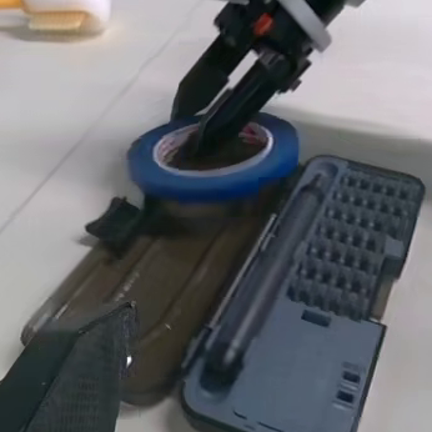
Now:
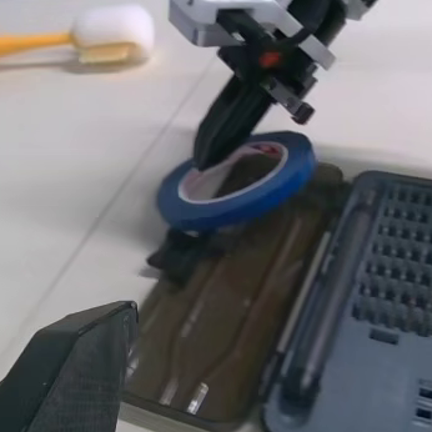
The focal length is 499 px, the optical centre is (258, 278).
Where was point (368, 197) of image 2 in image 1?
[318, 179]
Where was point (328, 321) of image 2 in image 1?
[262, 300]
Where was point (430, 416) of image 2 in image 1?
[351, 399]
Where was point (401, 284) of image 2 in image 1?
[339, 267]
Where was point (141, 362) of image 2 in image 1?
hidden
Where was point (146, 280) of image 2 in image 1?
[83, 247]
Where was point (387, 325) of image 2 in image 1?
[322, 307]
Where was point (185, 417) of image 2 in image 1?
hidden
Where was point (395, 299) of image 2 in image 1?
[331, 281]
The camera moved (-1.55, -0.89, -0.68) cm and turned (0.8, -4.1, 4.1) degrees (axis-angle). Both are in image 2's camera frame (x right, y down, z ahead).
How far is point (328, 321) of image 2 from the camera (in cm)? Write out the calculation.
Match in image 1: (262, 300)
Lens distortion: small
Without the rotation = (262, 300) rotated by (-0.8, 4.1, -4.1) degrees = (300, 305)
Parallax in x = 300 − 328 = -28 px
Pixels from centre = 300 − 258 = 42 px
Depth = (focal length × move right − pixels from centre × move ahead) ÷ parallax = (499 × (-1.55) − 42 × (-0.68)) ÷ (-28) = (-773.45 − (-28.56)) ÷ (-28) = -744.89 ÷ (-28) = 26.6 cm
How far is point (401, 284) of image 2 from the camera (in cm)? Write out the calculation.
Match in image 1: (339, 267)
Lens distortion: small
Without the rotation = (339, 267) rotated by (-0.8, 4.1, -4.1) degrees = (375, 267)
Parallax in x = 375 − 401 = -26 px
Pixels from centre = 375 − 258 = 117 px
Depth = (focal length × move right − pixels from centre × move ahead) ÷ parallax = (499 × (-1.55) − 117 × (-0.68)) ÷ (-26) = (-773.45 − (-79.56)) ÷ (-26) = -693.89 ÷ (-26) = 26.7 cm
